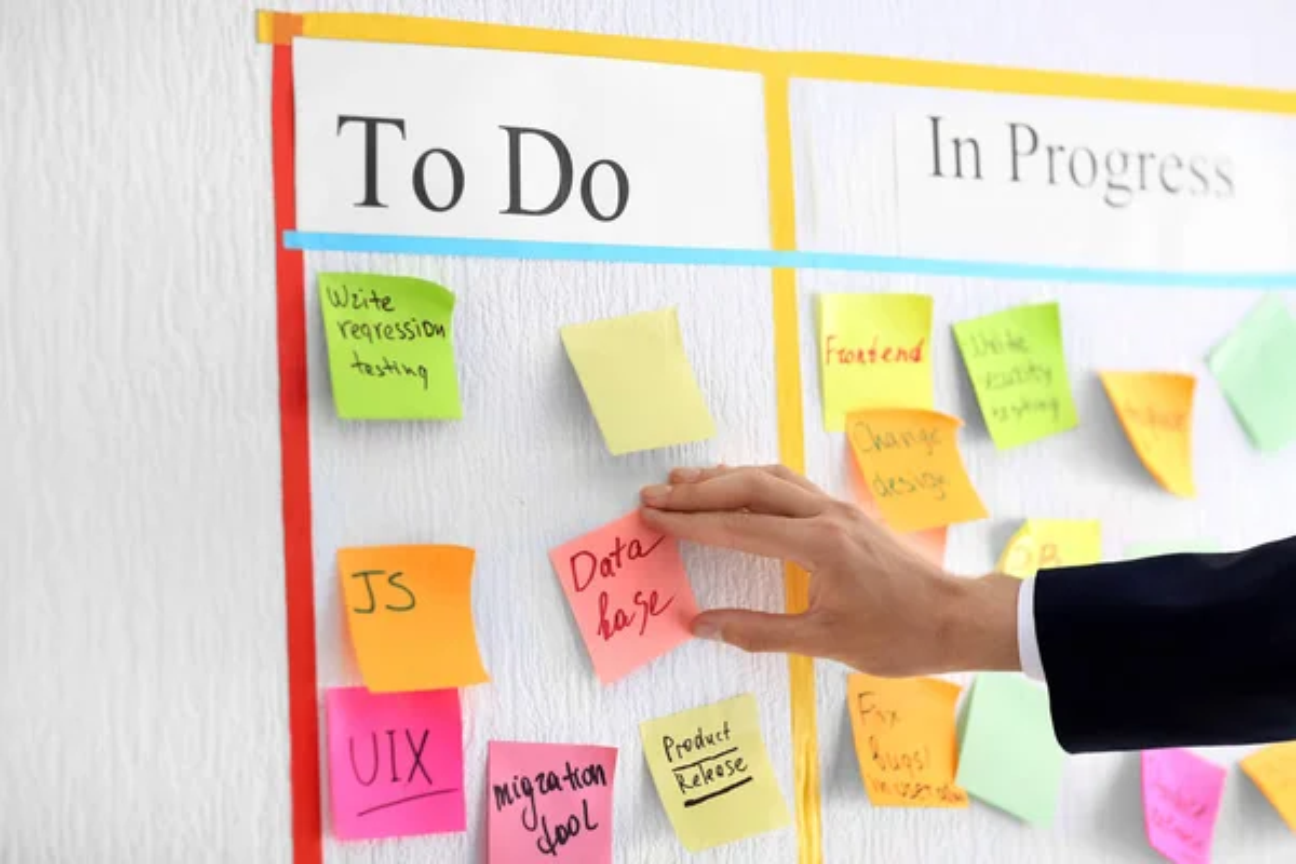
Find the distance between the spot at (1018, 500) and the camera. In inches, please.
48.7 inches
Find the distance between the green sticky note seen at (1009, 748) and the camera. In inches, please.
47.8 inches
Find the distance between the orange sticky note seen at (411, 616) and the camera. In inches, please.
43.6 inches
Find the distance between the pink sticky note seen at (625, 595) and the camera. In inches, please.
45.2 inches
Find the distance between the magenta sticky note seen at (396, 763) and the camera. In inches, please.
43.3 inches
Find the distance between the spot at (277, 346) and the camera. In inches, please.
43.7 inches
